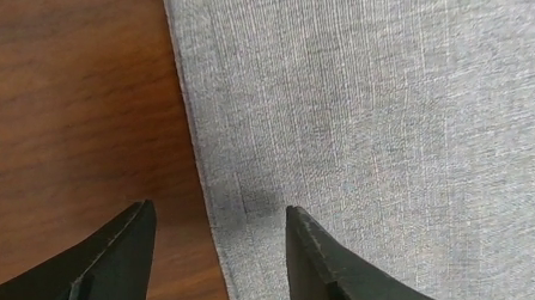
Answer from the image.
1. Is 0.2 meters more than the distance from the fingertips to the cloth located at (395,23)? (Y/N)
Y.
